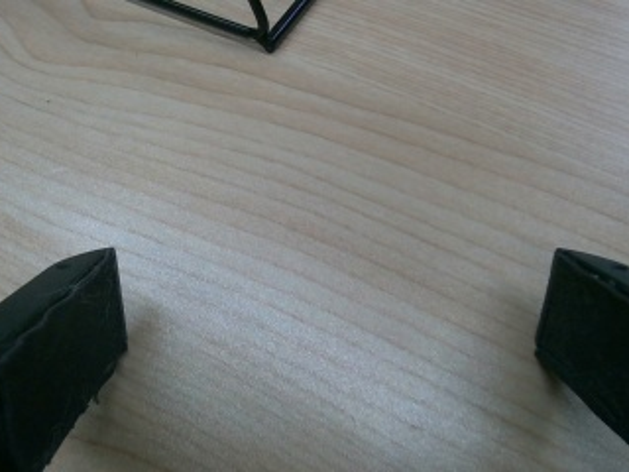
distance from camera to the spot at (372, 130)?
12.5 cm
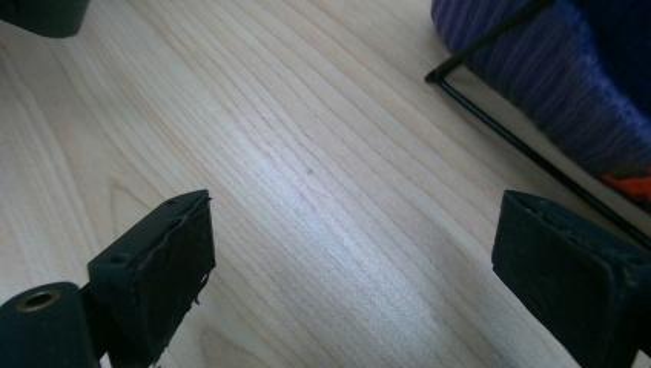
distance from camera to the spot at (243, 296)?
11.7 cm
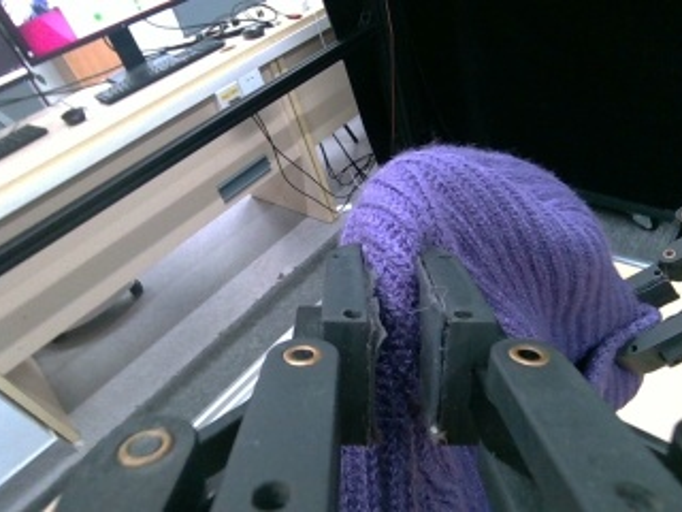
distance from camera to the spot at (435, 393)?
8.3 cm
